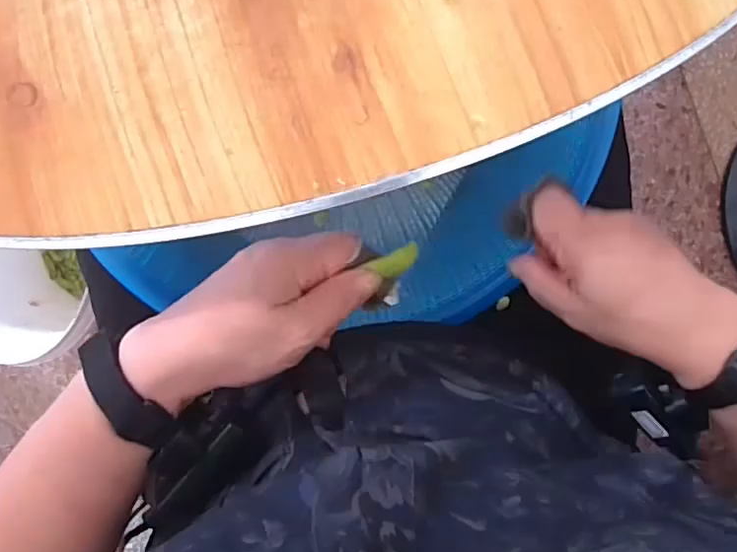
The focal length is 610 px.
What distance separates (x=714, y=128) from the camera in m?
0.998

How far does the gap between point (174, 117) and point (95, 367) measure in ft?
0.421

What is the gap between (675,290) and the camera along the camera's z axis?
28.9 centimetres

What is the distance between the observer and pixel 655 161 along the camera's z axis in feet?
3.268

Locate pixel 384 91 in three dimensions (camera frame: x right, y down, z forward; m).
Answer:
(0.006, -0.081, 0.258)

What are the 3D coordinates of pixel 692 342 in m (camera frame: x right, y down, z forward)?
(0.168, 0.038, 0.284)

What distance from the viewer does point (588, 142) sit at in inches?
16.46

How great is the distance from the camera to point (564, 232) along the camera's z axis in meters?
0.313

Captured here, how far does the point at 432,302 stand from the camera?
0.465m

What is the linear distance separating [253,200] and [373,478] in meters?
0.128

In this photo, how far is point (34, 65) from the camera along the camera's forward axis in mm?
252

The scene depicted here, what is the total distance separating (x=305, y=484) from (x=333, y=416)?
8.1cm

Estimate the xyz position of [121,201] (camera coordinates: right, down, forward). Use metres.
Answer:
(-0.114, -0.032, 0.260)

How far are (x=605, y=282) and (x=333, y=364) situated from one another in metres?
0.156

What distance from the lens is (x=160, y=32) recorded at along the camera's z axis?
253mm

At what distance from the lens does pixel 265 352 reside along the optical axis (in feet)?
0.934
